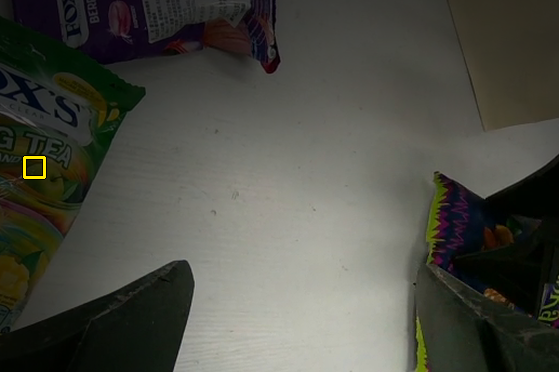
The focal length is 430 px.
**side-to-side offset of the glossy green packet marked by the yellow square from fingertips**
left: 13.0 cm

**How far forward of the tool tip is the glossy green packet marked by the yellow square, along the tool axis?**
approximately 6.5 cm

